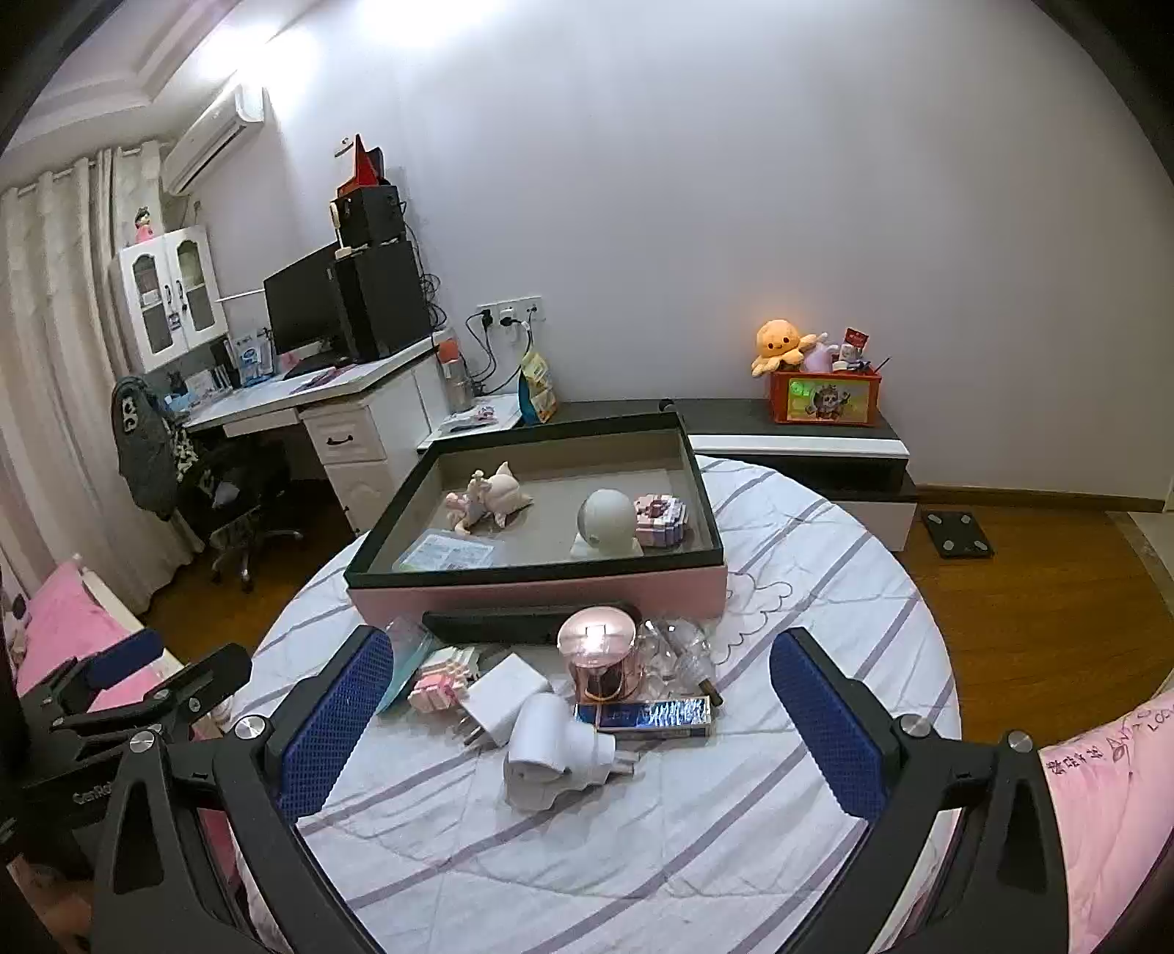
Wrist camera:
### Which of these two is further from the camera: the orange plush at pixel (780, 343), the rose-gold jar at pixel (596, 641)?
the orange plush

### Looking at the picture, what's the actual width of the rose-gold jar at pixel (596, 641)? A rough figure will do. Don't use digits.
thirty-eight millimetres

### How far off is the orange plush at pixel (780, 343) from the rose-gold jar at pixel (596, 641)? A rough figure will do. Don't use digits.
one thousand one hundred sixty-two millimetres

